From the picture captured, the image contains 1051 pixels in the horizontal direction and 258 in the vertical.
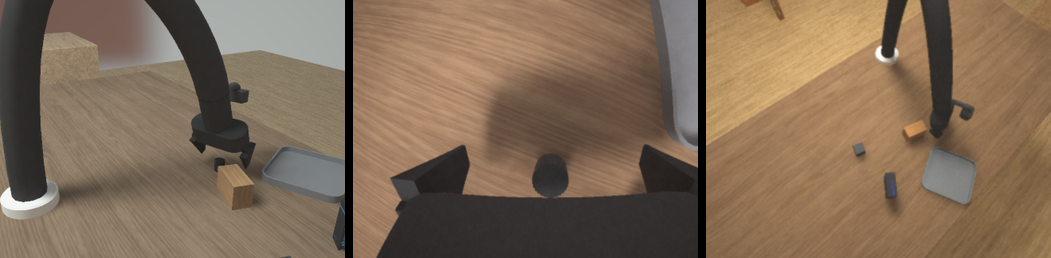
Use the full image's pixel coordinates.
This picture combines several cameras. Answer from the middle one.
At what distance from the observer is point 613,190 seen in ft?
0.423

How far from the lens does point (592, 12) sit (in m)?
0.117

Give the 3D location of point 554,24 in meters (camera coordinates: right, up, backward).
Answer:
(0.016, 0.065, -0.121)

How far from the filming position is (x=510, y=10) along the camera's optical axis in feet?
0.406

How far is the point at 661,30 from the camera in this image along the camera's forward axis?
103 millimetres

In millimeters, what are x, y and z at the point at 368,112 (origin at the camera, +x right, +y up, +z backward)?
(-135, 15, -148)

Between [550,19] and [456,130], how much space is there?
93mm

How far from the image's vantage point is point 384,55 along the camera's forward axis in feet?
0.458

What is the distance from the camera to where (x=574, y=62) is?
12.3 cm

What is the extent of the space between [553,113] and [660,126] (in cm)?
7.2

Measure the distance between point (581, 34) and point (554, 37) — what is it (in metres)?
0.017

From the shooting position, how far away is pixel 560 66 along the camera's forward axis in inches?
4.88

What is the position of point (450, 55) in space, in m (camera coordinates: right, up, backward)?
(-0.052, 0.049, -0.132)

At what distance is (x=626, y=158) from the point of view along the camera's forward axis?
0.125 m

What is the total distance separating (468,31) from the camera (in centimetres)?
12.9

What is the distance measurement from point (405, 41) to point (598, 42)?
13.8cm
